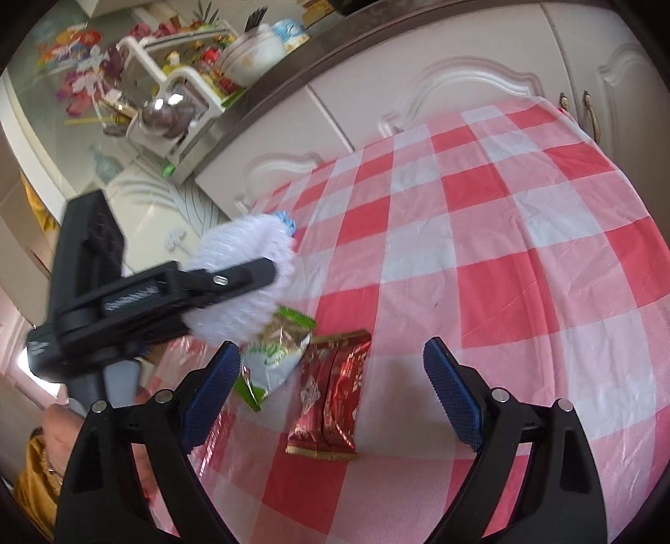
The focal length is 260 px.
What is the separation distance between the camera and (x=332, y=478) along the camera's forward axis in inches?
4.23

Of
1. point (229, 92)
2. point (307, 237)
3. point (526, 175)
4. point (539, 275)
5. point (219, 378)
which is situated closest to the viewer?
point (219, 378)

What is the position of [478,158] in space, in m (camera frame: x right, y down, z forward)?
(0.143, -0.112, 0.203)

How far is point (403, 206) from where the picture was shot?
22.4cm

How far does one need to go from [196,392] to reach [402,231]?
0.184 meters

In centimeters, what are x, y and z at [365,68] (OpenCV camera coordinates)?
(5.0, -30.2, 28.7)

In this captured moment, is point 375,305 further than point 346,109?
No

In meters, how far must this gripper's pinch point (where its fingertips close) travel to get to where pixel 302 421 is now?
0.056

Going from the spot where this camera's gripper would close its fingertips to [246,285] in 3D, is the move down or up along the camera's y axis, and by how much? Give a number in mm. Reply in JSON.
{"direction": "up", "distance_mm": 30}

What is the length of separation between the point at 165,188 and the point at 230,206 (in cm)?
21.0

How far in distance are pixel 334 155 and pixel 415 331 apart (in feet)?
1.250

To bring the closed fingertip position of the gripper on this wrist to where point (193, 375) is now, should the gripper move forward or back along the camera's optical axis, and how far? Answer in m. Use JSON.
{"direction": "back", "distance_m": 0.049}

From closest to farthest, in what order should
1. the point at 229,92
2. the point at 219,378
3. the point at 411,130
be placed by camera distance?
the point at 219,378
the point at 411,130
the point at 229,92

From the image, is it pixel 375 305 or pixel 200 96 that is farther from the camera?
pixel 200 96

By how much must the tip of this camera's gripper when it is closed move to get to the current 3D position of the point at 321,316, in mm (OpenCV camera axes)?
(-9, -3, 67)

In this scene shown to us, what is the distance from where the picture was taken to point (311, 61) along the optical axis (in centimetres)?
27.7

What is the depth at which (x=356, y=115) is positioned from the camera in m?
0.356

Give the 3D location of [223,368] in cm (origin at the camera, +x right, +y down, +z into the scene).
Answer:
(-4.4, 3.8, 9.2)

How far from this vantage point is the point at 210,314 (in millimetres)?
133

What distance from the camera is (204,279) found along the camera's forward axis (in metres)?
0.119

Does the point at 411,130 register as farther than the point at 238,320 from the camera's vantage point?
Yes

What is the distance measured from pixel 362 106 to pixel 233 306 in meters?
0.361

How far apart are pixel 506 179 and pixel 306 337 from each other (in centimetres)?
20.3

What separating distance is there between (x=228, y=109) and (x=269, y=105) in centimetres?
7.9

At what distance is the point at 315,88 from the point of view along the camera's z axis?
333 mm

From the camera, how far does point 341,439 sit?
11.4 centimetres

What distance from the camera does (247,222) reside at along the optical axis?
164 mm
